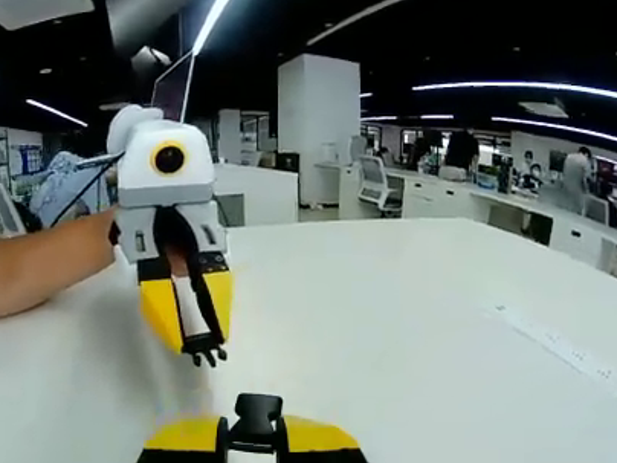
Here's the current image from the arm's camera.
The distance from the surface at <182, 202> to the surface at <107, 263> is 13.8 cm.
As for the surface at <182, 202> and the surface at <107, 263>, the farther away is the surface at <107, 263>.
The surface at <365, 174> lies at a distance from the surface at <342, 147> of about 112.9 cm.
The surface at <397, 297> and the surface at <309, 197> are 465.7 cm apart.
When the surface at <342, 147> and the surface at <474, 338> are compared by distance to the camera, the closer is the surface at <474, 338>.
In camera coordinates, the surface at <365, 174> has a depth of 364.0 cm.
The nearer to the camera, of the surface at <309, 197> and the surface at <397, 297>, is the surface at <397, 297>.
